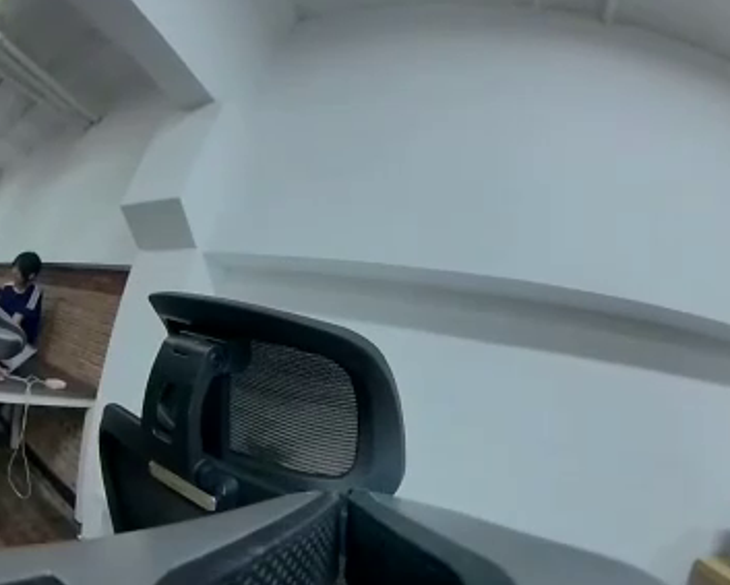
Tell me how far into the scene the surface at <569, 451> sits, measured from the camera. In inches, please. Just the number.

31.8

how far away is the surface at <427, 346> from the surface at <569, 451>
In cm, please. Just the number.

58.3

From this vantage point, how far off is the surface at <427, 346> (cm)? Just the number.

103.0

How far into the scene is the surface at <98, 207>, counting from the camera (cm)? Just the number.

167.3

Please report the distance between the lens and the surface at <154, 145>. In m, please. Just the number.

1.266

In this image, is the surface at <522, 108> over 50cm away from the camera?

Yes.

